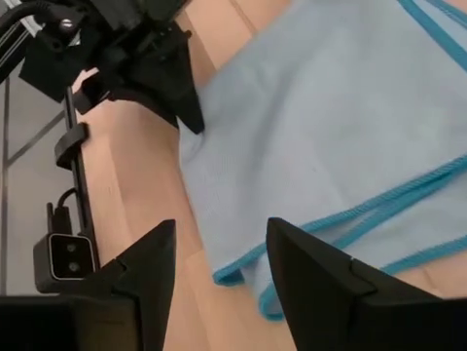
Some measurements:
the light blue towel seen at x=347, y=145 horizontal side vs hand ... right
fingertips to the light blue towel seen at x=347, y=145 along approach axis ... 0.105 meters
